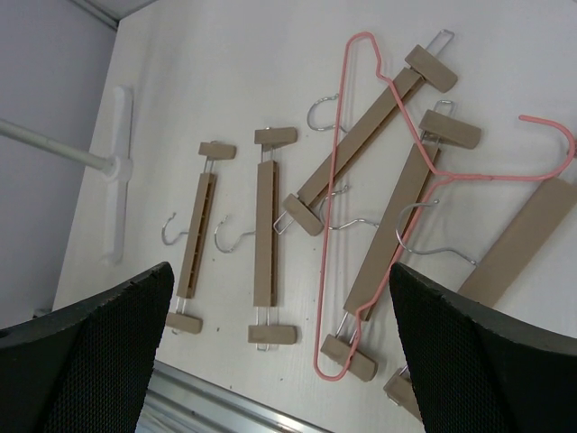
**How much more forward travel do the fingers need to be level with the silver hook @ (x=416, y=205)?
A) 13.7 centimetres B) 8.5 centimetres**
A

**State the lateral offset of the silver hook @ (x=416, y=205) with respect to the gripper tips.
A) 12.1 centimetres right B) 12.1 centimetres left**
A

